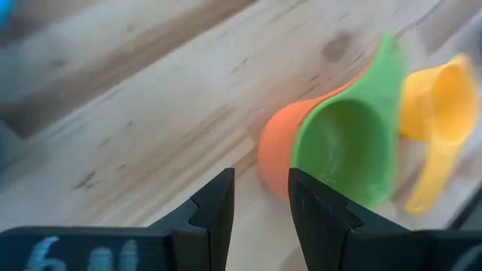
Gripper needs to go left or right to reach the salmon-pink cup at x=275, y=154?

right

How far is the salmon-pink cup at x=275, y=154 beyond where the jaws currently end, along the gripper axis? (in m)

0.04 m

